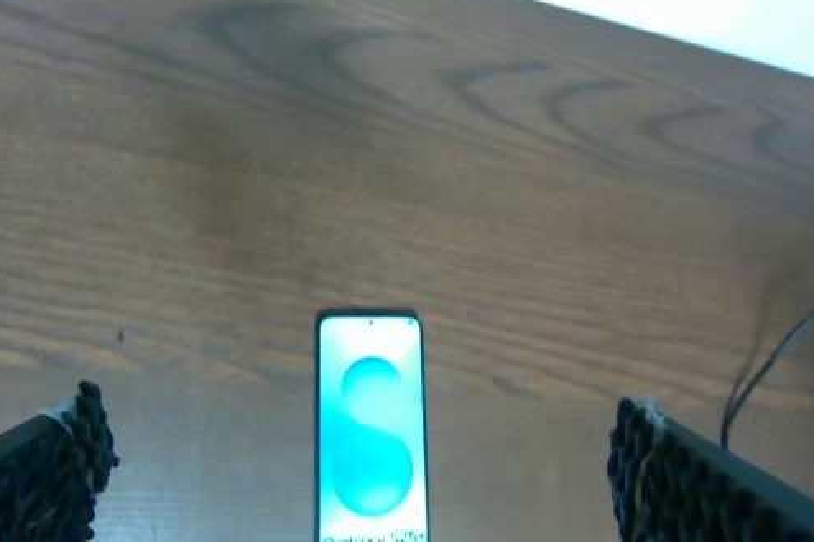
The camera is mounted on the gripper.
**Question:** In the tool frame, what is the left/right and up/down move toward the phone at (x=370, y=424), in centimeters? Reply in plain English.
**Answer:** The in-plane displacement from the gripper axis to the phone at (x=370, y=424) amounts to 0.3cm to the right and 18.9cm down.

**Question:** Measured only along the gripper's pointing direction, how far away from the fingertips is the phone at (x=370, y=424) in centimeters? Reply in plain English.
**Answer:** Something like 19.4cm.

